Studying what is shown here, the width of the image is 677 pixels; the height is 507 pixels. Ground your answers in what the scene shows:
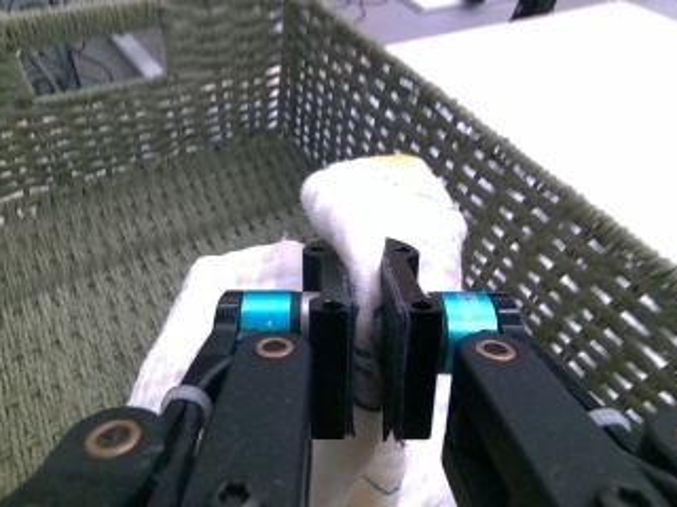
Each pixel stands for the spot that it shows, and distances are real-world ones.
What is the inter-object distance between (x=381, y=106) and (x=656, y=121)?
372 millimetres

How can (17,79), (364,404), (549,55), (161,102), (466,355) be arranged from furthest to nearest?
(549,55)
(161,102)
(17,79)
(364,404)
(466,355)

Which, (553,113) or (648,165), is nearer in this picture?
(648,165)

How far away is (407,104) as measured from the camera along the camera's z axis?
0.788 feet

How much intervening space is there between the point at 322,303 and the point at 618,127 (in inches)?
19.13

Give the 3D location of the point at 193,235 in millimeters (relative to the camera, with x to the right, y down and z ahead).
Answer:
(-94, -12, 290)

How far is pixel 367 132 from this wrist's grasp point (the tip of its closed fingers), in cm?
18.6

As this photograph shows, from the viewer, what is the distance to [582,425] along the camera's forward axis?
2.20 inches

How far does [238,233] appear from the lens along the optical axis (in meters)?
0.298

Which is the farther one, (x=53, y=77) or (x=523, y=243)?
(x=53, y=77)

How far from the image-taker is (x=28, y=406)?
0.210 metres

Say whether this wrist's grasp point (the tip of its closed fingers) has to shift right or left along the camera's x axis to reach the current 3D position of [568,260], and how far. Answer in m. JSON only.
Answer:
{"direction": "right", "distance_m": 0.091}

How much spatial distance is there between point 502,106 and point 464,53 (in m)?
0.106

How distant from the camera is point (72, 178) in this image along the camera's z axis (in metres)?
0.299

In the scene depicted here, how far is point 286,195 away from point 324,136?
4.9cm

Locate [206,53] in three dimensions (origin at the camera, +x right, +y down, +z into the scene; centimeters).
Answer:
(-8.7, -13.1, 29.5)

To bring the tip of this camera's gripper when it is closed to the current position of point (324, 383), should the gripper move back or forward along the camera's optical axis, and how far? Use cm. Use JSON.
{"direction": "back", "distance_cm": 3.3}

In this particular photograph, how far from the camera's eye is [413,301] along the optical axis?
0.080 metres

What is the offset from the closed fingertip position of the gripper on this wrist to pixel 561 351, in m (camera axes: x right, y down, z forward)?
(0.097, 0.037, 0.097)

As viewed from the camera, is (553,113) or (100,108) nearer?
(100,108)

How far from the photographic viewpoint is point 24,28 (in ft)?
0.746

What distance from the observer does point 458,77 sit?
0.489m

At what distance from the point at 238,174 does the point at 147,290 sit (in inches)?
4.56

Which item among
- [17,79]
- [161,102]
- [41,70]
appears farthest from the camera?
[41,70]

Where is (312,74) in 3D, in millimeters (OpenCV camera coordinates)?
(-18, -120, 308)

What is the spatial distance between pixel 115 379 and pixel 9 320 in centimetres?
7.2

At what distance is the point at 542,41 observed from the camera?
0.577 m
